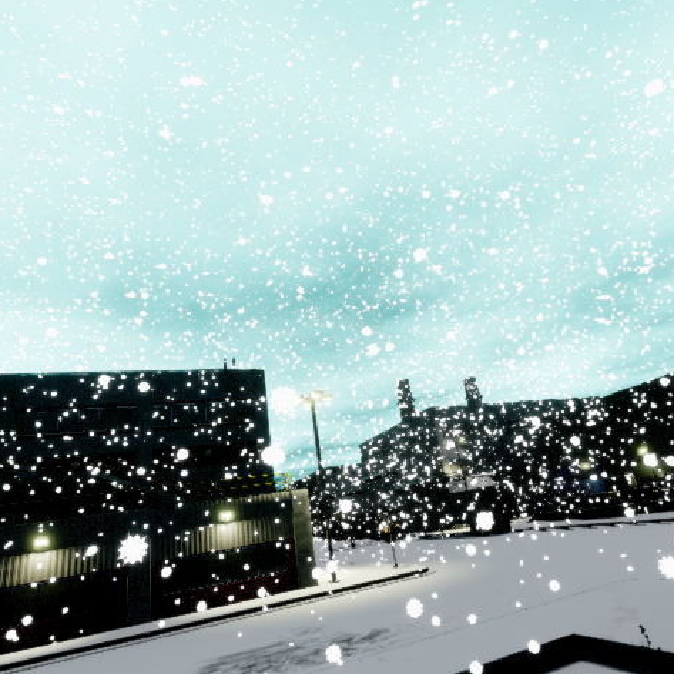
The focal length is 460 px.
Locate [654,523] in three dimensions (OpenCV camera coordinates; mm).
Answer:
(19525, 11562, 26949)

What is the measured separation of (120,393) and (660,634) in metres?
32.0

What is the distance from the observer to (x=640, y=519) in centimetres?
2844

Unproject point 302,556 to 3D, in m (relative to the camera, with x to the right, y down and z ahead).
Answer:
(-1.78, 11.73, 24.06)

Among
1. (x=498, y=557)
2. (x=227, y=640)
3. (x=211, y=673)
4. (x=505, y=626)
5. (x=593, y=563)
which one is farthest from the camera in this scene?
(x=498, y=557)

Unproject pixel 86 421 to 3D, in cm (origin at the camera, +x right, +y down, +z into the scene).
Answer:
(-1659, 571, 3094)

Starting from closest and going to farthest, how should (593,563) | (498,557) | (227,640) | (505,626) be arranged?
(505,626), (227,640), (593,563), (498,557)

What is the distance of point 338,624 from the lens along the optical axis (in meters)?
14.7

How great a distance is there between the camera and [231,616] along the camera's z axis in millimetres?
19218

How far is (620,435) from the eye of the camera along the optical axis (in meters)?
36.4

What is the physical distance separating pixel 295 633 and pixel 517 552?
52.0ft

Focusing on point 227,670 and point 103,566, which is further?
point 103,566

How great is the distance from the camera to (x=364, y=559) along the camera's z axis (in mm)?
37231

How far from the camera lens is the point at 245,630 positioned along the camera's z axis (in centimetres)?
1645

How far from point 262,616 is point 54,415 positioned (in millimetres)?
20292

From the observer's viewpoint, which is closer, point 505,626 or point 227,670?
point 505,626

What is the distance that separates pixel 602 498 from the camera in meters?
33.9

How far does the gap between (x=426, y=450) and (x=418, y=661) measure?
173 ft

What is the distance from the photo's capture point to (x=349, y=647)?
38.8 ft

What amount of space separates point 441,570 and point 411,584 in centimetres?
361

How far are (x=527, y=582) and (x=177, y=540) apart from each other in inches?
639

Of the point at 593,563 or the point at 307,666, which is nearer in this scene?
the point at 307,666

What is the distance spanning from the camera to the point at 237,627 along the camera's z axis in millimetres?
17279
